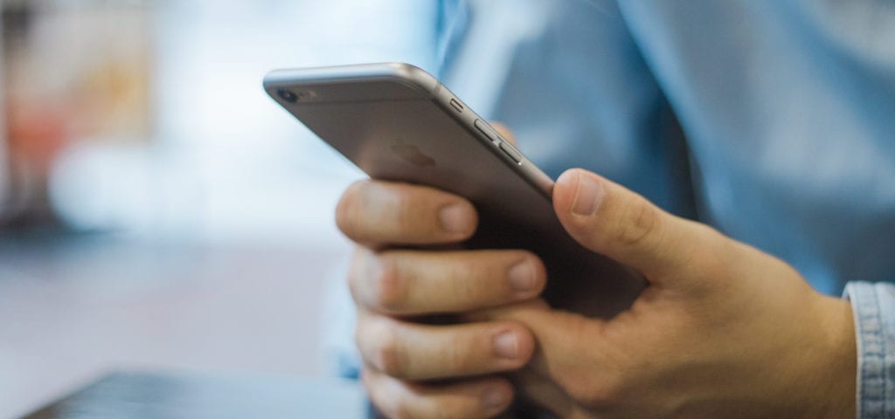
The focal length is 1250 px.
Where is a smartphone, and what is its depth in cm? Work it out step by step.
Pixel: (449, 161)
Opposite edges: (274, 71), (634, 296)
Apparent size = sqrt((634 - 274)^2 + (296 - 71)^2) = 425 px
True size: about 11.3 cm
Depth = focal length * true size / apparent size = 1250 * 11.3 / 425 = 33.2 cm
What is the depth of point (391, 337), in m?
0.369
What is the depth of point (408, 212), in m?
0.357
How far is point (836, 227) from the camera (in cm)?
42.0
